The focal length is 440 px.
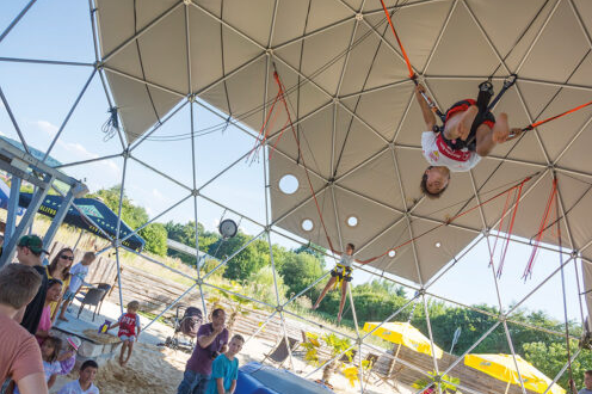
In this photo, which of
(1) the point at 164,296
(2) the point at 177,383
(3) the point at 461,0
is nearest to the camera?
(3) the point at 461,0

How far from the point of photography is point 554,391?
1261cm

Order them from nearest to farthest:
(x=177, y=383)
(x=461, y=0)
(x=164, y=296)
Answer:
(x=461, y=0), (x=177, y=383), (x=164, y=296)

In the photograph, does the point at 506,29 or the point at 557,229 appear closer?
the point at 506,29

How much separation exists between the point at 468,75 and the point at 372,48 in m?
1.86

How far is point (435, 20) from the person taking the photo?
7.46 m

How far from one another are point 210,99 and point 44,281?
6.41 metres

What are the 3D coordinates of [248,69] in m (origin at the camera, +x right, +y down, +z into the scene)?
(-0.93, -2.61, 9.31)

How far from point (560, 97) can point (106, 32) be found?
8338 mm

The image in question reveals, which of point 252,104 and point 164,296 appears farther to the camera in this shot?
point 164,296

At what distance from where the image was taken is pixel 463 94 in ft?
27.6

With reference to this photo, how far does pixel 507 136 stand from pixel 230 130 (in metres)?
6.70

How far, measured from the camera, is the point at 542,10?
6.54 metres

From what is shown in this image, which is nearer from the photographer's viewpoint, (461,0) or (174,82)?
(461,0)

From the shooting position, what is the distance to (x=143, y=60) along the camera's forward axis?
356 inches

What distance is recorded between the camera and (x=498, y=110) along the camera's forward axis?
27.8 feet

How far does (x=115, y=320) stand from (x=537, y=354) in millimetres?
24332

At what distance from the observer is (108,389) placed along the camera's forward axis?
22.3 feet

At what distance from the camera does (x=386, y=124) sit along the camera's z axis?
9754 mm

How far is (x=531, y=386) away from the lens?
12.7 metres

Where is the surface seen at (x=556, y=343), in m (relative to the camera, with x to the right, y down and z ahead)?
(17.12, 9.59, 26.80)

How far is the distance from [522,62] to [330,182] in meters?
5.14

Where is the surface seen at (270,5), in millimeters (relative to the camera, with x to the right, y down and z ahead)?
(-421, -3417, 8084)
